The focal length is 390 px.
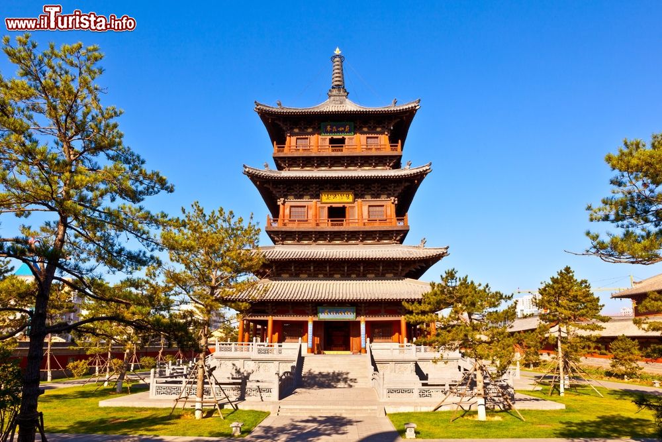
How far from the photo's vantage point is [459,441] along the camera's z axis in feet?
41.7

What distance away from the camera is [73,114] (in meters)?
10.5

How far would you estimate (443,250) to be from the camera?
2827cm

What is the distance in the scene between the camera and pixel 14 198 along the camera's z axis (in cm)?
911

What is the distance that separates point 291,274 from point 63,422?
1671 cm

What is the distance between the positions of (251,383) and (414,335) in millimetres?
15201

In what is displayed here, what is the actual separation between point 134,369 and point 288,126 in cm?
2800

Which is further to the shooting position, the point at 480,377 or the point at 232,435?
the point at 480,377

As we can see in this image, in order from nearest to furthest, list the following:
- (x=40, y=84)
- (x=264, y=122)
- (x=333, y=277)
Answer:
1. (x=40, y=84)
2. (x=333, y=277)
3. (x=264, y=122)

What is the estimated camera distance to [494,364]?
16.3 metres

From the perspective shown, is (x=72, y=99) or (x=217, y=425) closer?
(x=72, y=99)

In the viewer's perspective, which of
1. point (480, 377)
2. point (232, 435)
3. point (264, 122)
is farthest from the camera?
point (264, 122)

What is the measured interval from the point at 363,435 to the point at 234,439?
4.39 m

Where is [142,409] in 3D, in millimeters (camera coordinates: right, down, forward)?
(-8516, 8501, 17594)

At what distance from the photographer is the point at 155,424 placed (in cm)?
1496

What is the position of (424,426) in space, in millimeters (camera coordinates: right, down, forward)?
(3514, 7754, 14703)

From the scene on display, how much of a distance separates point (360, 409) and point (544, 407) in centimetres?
849

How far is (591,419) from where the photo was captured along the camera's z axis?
624 inches

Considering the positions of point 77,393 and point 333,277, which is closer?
point 77,393

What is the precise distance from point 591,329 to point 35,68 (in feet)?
91.5

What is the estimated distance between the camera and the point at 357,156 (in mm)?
33031

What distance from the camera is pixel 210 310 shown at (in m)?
16.8

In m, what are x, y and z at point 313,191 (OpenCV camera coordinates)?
(-1.47, -2.44, 32.59)
